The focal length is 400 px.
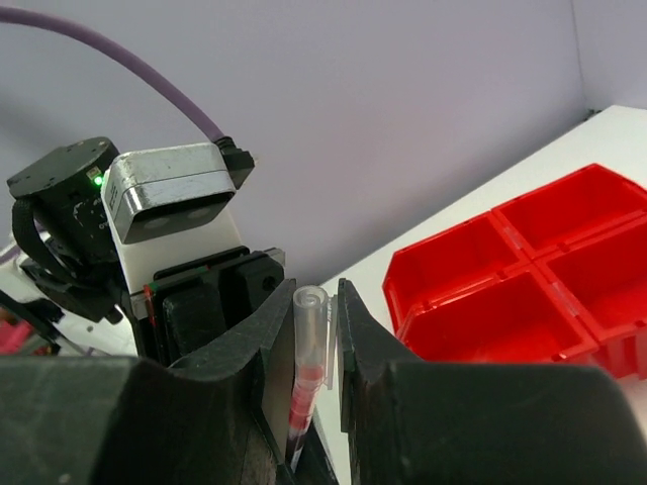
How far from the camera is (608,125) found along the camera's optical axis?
0.638 meters

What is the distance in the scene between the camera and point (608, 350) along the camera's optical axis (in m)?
0.338

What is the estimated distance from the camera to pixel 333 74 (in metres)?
0.614

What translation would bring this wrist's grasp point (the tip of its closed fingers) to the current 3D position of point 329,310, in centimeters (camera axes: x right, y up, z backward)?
(0.5, -0.4, 2.2)

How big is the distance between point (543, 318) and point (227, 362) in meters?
0.435

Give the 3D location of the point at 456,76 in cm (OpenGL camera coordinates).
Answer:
(21.2, 27.9, -67.4)

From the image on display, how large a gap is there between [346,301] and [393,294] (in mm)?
432

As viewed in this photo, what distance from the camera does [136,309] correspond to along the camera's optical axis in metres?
0.169

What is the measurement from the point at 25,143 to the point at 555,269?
2.255 feet

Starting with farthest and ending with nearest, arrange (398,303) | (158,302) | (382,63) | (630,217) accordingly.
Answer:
(382,63) → (398,303) → (630,217) → (158,302)

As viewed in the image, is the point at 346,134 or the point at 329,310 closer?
the point at 329,310

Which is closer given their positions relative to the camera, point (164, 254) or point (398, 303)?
point (164, 254)

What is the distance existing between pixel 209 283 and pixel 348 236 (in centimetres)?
57.5

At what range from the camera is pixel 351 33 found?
59.6 centimetres

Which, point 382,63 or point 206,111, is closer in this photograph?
point 206,111

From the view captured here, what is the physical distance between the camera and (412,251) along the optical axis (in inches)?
21.58

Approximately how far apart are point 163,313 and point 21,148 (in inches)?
20.98

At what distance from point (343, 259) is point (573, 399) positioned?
735 millimetres

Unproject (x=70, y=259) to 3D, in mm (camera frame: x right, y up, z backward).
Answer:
(-147, -11, -221)

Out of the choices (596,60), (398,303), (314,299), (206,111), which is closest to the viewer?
(314,299)

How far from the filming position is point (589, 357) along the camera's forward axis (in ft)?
1.124

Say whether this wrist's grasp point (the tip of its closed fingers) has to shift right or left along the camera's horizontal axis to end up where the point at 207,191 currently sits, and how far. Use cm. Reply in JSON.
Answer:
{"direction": "left", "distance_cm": 4.3}

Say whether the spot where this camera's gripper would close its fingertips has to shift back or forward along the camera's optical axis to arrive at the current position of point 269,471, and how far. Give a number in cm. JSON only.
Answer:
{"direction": "back", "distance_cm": 6.6}

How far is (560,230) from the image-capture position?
530 mm

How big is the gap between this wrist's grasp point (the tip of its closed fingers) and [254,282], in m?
0.047

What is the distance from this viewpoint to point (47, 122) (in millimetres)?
530

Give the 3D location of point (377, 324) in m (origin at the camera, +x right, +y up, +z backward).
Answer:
(0.011, -0.021, -0.099)
